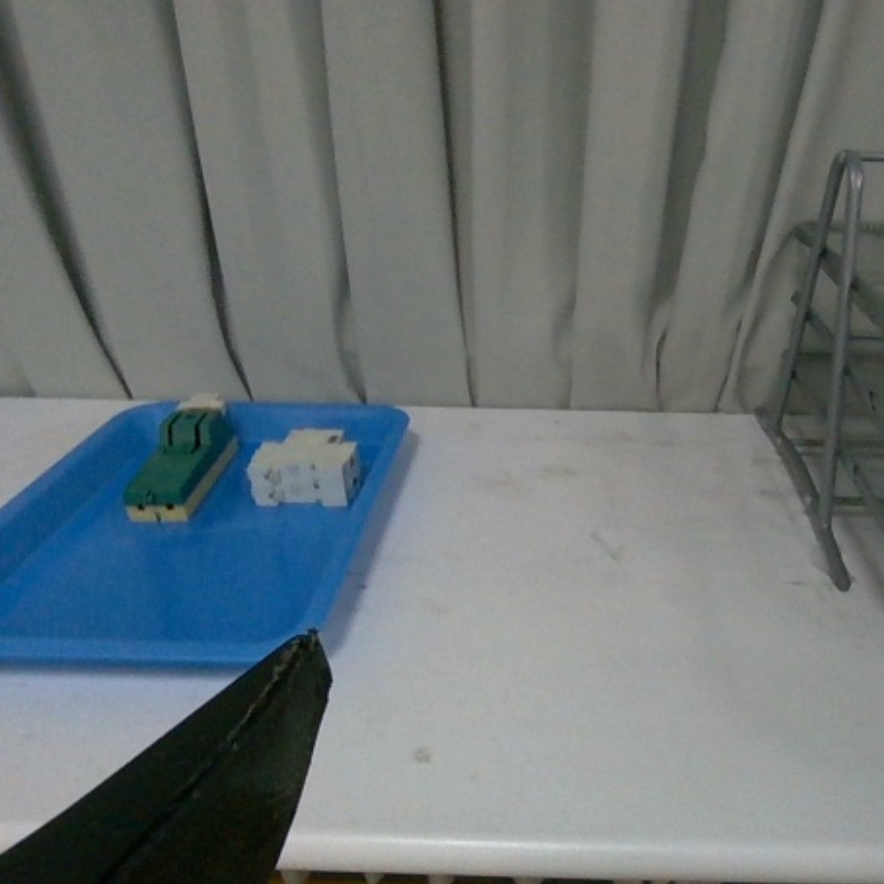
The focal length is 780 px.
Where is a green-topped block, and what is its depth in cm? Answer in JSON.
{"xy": [180, 458], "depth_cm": 61.2}
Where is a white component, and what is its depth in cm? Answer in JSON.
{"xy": [308, 472], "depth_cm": 58.7}
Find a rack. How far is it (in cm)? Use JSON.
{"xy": [838, 390], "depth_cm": 53.1}
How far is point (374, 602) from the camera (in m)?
0.511
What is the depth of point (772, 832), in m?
0.372
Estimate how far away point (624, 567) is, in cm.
54.9
